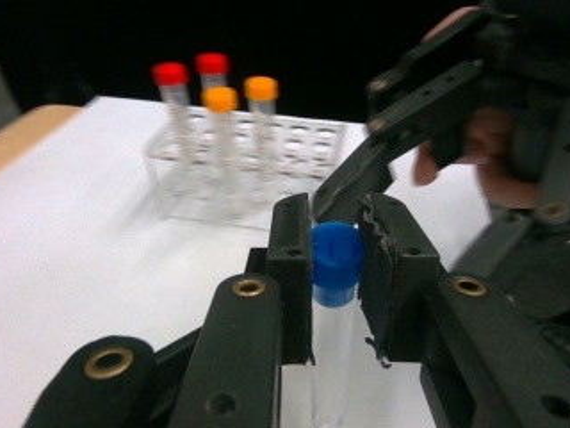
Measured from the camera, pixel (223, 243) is 333 millimeters away.
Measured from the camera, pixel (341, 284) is 91 millimeters away.
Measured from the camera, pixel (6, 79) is 1239 millimeters away.
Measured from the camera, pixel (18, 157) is 434 millimeters away.
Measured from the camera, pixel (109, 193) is 385 millimeters away.
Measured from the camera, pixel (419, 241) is 78 millimeters away.
